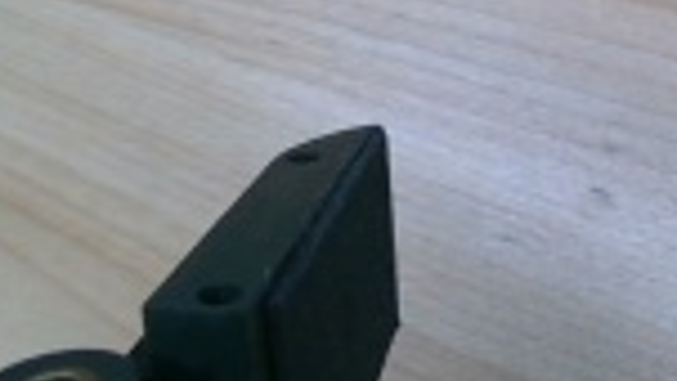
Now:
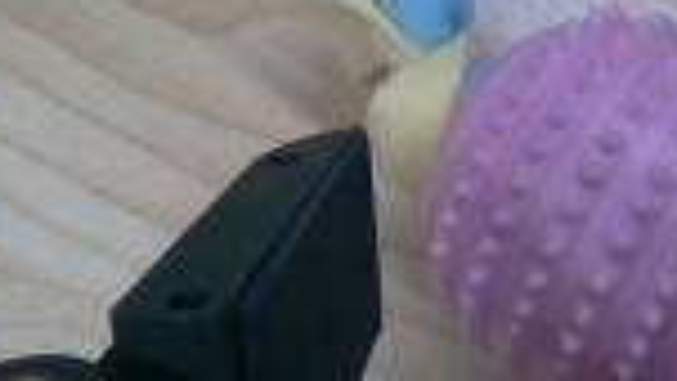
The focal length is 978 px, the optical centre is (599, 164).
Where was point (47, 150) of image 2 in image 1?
out of view
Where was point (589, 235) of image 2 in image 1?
out of view
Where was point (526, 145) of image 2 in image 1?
out of view
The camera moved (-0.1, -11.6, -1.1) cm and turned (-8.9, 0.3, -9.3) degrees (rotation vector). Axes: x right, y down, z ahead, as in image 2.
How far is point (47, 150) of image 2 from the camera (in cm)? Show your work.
Same point in image 1: out of view, so can't triangulate
Estimated depth ≈ 17.3 cm
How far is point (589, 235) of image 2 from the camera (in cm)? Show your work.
Same point in image 1: out of view, so can't triangulate
Estimated depth ≈ 12.1 cm
